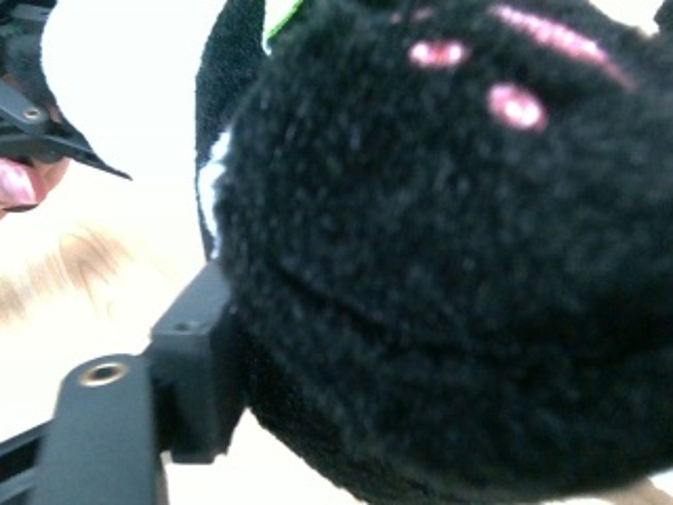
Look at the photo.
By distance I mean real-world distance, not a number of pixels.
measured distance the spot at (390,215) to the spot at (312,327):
20 mm
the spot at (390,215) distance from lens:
57 mm
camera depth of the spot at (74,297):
305 mm
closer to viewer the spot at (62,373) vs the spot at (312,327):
the spot at (312,327)
